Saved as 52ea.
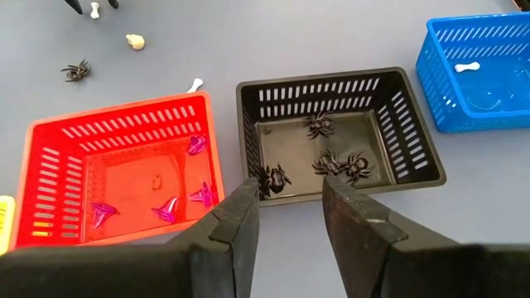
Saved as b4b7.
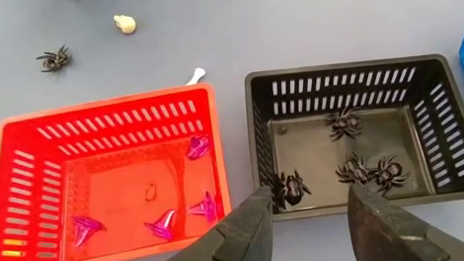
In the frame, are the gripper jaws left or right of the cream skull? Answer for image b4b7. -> Right
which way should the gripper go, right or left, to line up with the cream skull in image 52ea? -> Left
